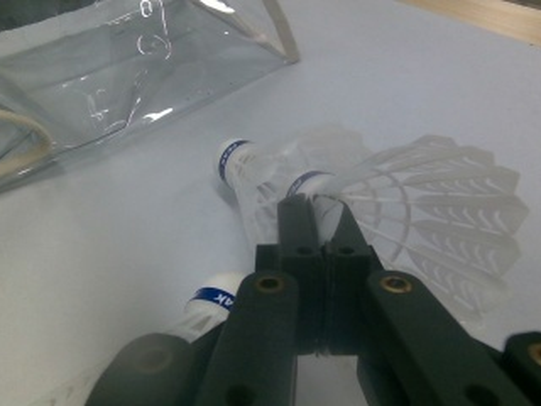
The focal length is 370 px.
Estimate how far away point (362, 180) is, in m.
0.147
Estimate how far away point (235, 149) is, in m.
0.178
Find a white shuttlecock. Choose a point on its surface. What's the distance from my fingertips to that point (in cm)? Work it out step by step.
Where the fingertips would meet: at (306, 224), depth: about 11.2 cm
White shuttlecock: at (257, 168), depth: about 16.0 cm
Ahead = object depth - fingertip depth = 16.0 - 11.2 = 4.8 cm
Right of the fingertips: about -1.7 cm
Down from the fingertips: about -2.1 cm
Distance = sqrt(ahead^2 + right^2 + down^2) = sqrt(4.8^2 + (-1.7)^2 + (-2.1)^2) = 5.5 cm
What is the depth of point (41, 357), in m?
0.147
